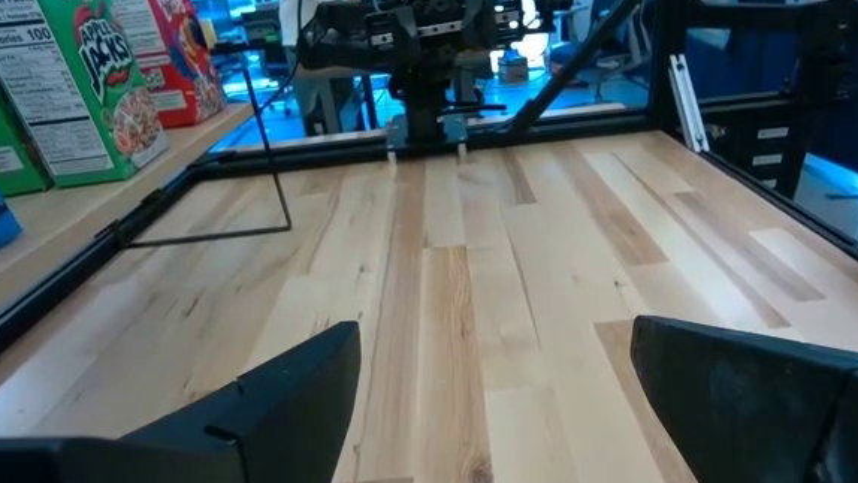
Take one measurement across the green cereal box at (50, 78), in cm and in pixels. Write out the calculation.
True span ~ 7.3 cm
Opposite edges: (9, 96), (127, 46)
Span in pixels = sqrt((127 - 9)**2 + (96 - 46)**2) = 128 px
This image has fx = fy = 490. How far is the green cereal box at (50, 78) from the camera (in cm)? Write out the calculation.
Distance from the camera = focal length * true span / span in pixels = 490 * 7.3 / 128 = 27.9 cm
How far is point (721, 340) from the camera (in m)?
0.08
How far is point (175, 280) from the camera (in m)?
0.49
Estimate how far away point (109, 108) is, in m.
0.29
